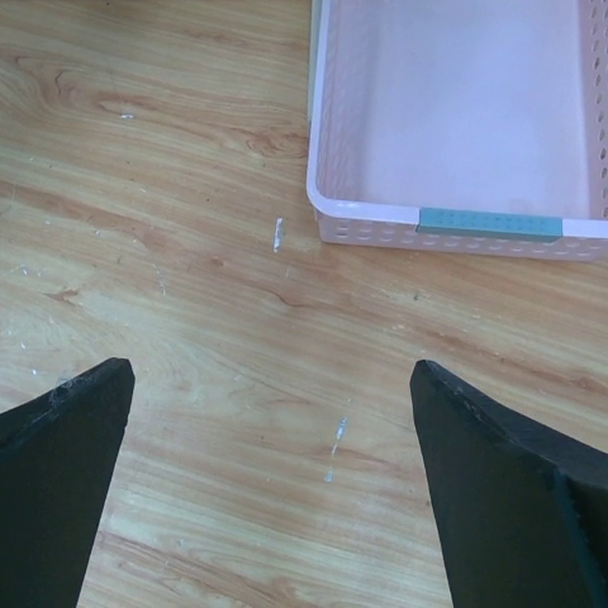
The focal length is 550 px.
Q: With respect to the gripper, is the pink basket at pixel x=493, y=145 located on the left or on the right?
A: It's right for the pink basket at pixel x=493, y=145.
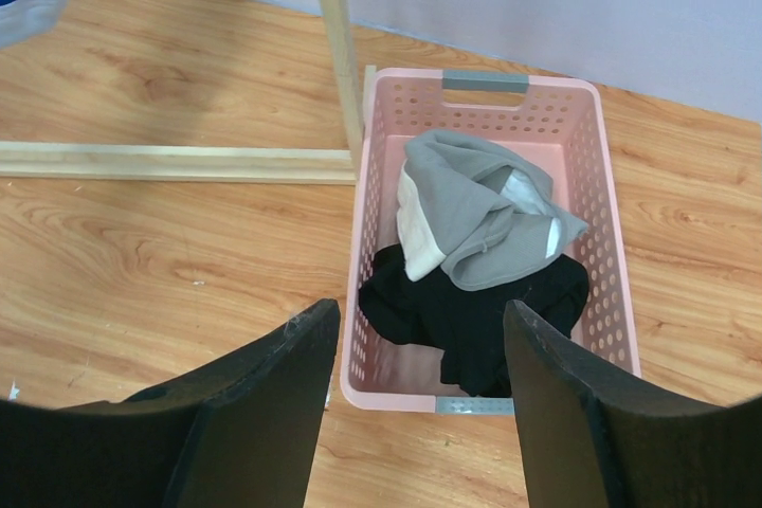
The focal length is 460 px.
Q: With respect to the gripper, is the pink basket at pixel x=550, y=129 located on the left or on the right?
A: It's right for the pink basket at pixel x=550, y=129.
